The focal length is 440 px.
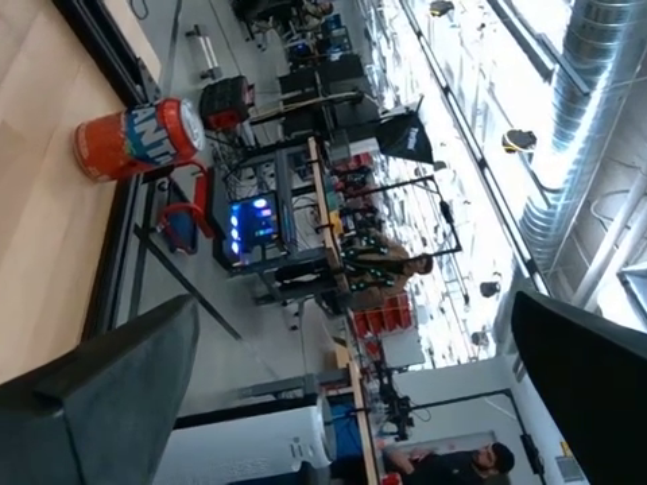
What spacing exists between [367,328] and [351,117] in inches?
65.10

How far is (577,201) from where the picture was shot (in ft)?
12.524

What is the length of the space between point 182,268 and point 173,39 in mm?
1738

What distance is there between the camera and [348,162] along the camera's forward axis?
3.647 metres

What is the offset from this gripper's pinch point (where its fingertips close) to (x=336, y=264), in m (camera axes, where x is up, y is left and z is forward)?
(-0.140, -0.082, 3.033)

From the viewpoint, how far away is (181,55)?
325.7 centimetres

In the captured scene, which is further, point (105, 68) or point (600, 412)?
point (105, 68)

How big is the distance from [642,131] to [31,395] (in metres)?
3.859

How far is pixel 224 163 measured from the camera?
350.2 cm

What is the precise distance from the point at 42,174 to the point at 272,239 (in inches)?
109.37

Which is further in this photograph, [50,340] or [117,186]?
[117,186]

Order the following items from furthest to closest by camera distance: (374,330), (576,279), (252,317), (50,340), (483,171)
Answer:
(483,171), (576,279), (252,317), (374,330), (50,340)

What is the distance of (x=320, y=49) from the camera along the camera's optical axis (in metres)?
4.672

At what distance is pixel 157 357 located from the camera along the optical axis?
83 millimetres

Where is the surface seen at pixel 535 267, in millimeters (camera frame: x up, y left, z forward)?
(-236, -2007, 4211)

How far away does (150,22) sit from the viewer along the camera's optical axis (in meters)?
2.833

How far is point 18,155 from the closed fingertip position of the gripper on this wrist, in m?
0.381

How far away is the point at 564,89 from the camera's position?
3.085 meters

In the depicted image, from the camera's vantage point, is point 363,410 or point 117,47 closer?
point 117,47

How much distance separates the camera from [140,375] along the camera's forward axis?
0.077 m

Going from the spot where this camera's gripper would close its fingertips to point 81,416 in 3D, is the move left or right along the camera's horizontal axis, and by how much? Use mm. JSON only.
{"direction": "left", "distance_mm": 41}

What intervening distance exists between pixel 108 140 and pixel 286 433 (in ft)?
2.622

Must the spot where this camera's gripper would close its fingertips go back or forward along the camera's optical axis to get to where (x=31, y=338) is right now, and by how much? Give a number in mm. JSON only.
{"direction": "forward", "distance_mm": 224}

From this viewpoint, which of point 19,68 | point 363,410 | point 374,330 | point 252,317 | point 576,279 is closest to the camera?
point 19,68

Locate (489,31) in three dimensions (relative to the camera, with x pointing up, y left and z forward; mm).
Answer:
(1953, -1538, 4077)

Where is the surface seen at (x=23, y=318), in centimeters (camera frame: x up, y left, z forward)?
(-5.9, 23.3, 32.9)

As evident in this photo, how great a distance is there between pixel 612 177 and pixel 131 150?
3942mm
